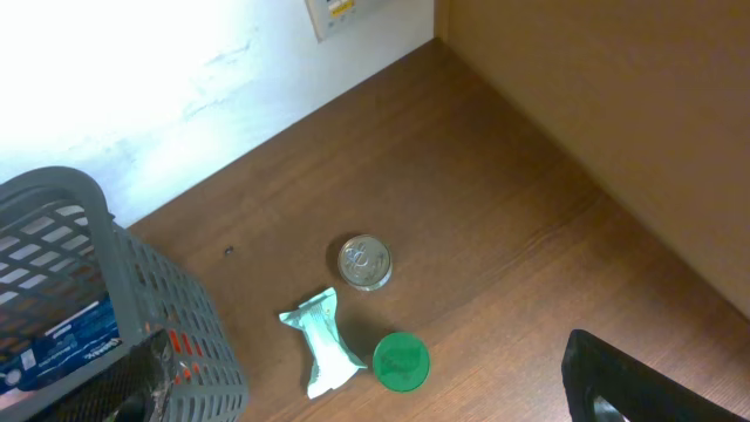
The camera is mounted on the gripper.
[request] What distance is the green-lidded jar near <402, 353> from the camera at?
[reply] Approximately 0.436 m.
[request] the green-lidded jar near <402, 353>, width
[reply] Approximately 0.064 m.
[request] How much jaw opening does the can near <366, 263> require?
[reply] Approximately 0.077 m.
